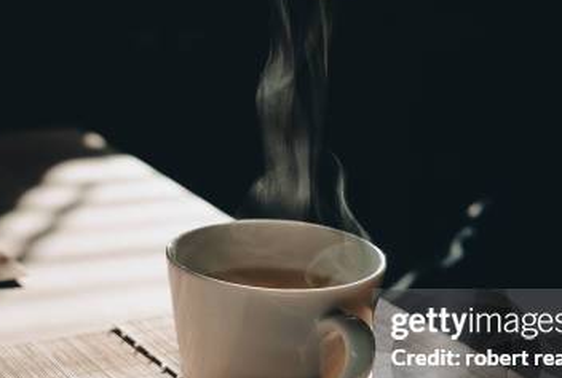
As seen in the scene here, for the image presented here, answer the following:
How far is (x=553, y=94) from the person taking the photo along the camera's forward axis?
257 cm

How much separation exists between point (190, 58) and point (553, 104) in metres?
1.03

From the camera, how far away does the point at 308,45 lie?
0.56m

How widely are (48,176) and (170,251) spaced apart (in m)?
0.48

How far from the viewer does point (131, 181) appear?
3.03 ft

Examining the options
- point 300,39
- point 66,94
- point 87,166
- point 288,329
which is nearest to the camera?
point 288,329

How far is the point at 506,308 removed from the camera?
664mm

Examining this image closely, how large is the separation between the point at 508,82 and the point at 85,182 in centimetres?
205

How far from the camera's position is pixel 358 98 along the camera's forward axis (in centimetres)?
282

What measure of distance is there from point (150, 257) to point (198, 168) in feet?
6.50

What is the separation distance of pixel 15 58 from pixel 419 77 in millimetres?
1145

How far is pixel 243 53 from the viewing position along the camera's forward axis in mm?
2825

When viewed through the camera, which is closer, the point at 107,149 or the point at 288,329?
the point at 288,329

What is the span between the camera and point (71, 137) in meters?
1.07

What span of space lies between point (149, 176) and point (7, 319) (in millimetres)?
361

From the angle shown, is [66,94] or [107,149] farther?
[66,94]

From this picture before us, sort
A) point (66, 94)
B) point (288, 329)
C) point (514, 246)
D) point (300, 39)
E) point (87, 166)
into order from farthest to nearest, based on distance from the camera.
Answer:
point (66, 94), point (514, 246), point (87, 166), point (300, 39), point (288, 329)

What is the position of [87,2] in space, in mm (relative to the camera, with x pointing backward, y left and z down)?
(-2677, 539, -518)

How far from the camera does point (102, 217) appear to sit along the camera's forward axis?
0.81m

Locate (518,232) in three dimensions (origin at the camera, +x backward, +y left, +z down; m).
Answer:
(-1.18, -0.29, 0.05)

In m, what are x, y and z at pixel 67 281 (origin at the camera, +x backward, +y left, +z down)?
(-0.66, 0.15, 0.06)

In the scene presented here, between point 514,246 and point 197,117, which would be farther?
point 197,117

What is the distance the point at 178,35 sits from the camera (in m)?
2.79
